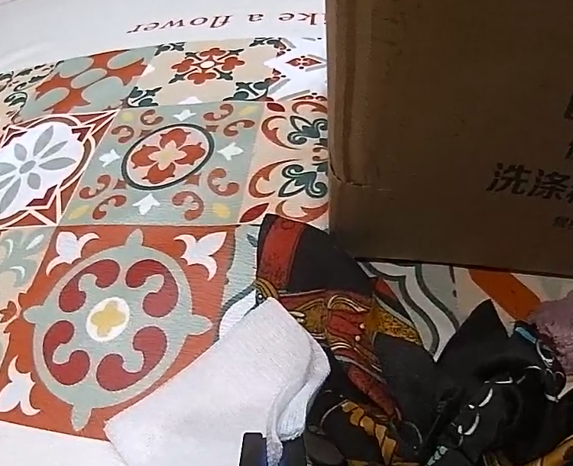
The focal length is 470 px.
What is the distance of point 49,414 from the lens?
153 millimetres

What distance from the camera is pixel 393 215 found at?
166mm

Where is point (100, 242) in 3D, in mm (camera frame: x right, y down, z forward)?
(-86, 2, 208)

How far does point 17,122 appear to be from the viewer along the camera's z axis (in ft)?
0.961

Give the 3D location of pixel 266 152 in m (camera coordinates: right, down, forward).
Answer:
(-0.010, -0.042, 0.241)

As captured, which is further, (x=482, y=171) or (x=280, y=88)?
(x=280, y=88)

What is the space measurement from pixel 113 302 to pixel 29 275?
0.052 meters

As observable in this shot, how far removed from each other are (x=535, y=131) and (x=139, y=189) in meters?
0.180

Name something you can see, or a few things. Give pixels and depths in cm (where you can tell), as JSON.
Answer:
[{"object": "box", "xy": [545, 76], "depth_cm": 11.1}, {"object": "white sock", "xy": [216, 412]}]

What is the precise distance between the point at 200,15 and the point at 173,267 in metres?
0.280

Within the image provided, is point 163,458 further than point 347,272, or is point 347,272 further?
point 347,272

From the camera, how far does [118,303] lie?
0.184 meters

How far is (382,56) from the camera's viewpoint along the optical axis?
116 mm

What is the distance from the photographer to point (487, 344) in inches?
4.90

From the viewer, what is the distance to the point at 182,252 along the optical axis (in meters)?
0.200

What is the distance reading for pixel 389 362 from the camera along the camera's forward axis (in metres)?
0.119

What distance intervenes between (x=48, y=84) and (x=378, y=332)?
327 mm

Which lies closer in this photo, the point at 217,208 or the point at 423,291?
the point at 423,291
